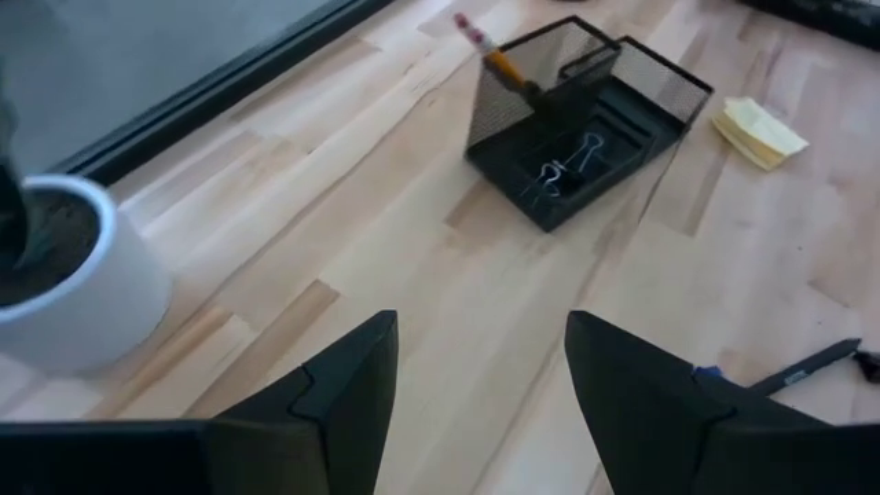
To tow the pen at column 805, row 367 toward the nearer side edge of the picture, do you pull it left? no
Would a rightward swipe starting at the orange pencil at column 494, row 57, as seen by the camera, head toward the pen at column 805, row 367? yes
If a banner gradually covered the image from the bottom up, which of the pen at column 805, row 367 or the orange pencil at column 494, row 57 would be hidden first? the pen
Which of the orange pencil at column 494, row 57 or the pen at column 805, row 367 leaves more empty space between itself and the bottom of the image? the orange pencil
